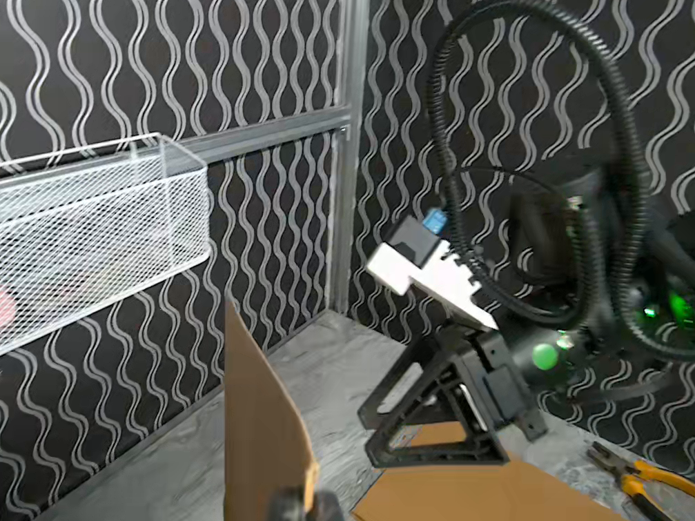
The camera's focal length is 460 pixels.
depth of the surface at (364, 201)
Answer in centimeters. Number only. 97.8
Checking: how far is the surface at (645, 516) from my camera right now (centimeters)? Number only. 65.1
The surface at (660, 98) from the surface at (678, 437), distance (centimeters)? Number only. 47.6
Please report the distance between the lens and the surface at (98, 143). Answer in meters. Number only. 0.534
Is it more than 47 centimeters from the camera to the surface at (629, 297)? no
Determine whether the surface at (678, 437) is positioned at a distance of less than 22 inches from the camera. no
